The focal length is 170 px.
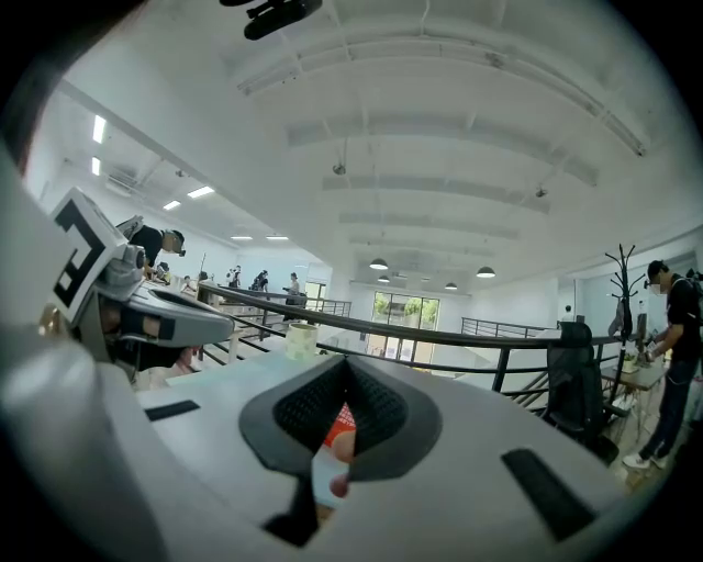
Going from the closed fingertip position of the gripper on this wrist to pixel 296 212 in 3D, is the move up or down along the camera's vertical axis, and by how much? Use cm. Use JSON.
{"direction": "up", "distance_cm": 136.7}

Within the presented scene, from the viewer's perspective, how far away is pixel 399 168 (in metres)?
2.823

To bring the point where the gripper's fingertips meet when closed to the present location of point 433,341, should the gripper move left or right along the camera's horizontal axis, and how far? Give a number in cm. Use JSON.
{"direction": "right", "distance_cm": 54.1}

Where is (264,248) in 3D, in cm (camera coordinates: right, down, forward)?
(-322.3, -105.2, 584.7)

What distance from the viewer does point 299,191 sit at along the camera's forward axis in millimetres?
3075

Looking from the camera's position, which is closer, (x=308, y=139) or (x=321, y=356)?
(x=321, y=356)

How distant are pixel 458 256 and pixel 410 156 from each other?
4085 mm

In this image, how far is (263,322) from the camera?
2716 millimetres

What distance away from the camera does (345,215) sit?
15.458 ft

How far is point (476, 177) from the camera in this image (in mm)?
2469

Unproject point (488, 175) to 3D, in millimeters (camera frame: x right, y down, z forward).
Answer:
(2664, -1938, 2300)

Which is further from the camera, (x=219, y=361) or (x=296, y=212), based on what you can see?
(x=296, y=212)

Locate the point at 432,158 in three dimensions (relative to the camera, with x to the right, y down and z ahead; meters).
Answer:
(1.483, -2.098, 2.392)

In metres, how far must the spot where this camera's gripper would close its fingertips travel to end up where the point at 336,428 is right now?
0.478

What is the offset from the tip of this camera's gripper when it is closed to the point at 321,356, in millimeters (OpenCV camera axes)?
(-169, 457, 878)

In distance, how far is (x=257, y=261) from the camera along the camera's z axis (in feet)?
18.675

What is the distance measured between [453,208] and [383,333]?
12.924 ft

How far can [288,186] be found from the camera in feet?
8.984

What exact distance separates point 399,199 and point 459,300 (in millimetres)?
4875

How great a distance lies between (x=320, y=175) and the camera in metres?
3.214

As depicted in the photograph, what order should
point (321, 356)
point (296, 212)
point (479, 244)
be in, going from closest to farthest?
point (321, 356), point (296, 212), point (479, 244)

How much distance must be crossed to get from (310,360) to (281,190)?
2846 mm

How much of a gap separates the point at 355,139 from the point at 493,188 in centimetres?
296.8

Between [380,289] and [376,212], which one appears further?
[380,289]

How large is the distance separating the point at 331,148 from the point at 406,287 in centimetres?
542.0

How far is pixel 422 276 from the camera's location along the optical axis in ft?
20.102

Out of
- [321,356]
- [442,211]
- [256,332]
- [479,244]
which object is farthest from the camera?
[479,244]
